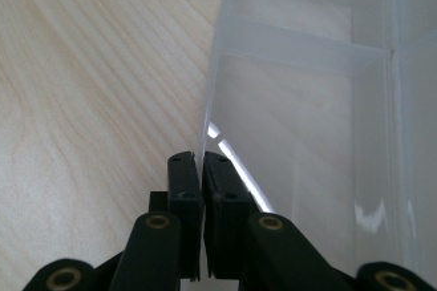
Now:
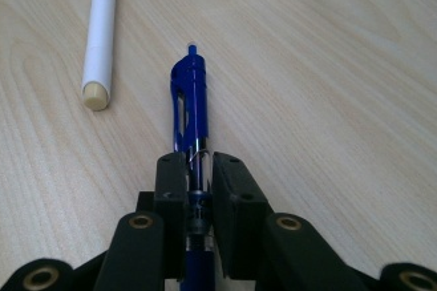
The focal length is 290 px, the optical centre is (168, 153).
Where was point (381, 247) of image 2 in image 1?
out of view
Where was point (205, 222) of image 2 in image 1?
moved
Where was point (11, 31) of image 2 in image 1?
out of view
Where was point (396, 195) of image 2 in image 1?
out of view
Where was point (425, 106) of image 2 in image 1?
out of view
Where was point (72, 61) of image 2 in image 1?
out of view
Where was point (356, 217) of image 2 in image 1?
out of view
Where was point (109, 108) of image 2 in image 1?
out of view
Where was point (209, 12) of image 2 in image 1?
out of view
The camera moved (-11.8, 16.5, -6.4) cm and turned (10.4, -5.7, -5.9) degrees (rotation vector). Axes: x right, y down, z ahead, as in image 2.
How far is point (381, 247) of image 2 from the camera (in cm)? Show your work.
Same point in image 1: out of view, so can't triangulate
Depth by eye ≈ 10.3 cm
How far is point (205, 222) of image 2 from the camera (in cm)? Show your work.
Same point in image 1: it moved, so can't triangulate
Depth by eye ≈ 8.6 cm
